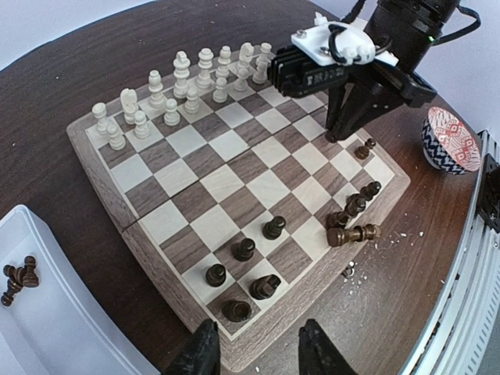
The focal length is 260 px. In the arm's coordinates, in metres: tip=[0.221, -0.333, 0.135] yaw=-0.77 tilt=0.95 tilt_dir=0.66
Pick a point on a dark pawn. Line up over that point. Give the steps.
Dark pawn: at (271, 230)
Where the gripper would land: (233, 330)
Gap right in the picture ≈ 0.026 m
Gap up in the picture ≈ 0.078 m
Picture right, in the arm's axes = (cos(yaw), sin(yaw)) = (cos(-0.77), sin(-0.77)) = (0.718, -0.696)
Picture up, in the arm's axes = (-sin(yaw), cos(yaw)) = (0.696, 0.718)
Move = gap right · picture right + gap up · picture up = 0.026 · (0.718, -0.696) + 0.078 · (0.696, 0.718) = (0.073, 0.038) m
Target = tip + move = (0.221, -0.333) + (0.073, 0.038) = (0.294, -0.295) m
Distance to move = √(0.073² + 0.038²) = 0.082 m
Lined up before the move (within 0.02 m)? 0.082 ≥ 0.02, so no
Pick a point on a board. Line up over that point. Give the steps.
Board: at (195, 187)
Where the gripper would land: (233, 330)
Gap right in the picture ≈ -0.039 m
Gap up in the picture ≈ 0.116 m
Picture right, in the arm's axes = (cos(yaw), sin(yaw)) = (cos(-0.77), sin(-0.77)) = (0.718, -0.696)
Picture up, in the arm's axes = (-sin(yaw), cos(yaw)) = (0.696, 0.718)
Move = gap right · picture right + gap up · picture up = -0.039 · (0.718, -0.696) + 0.116 · (0.696, 0.718) = (0.053, 0.110) m
Target = tip + move = (0.221, -0.333) + (0.053, 0.110) = (0.274, -0.223) m
Distance to move = √(0.053² + 0.110²) = 0.122 m
Lined up before the move (within 0.02 m)? 0.122 ≥ 0.02, so no
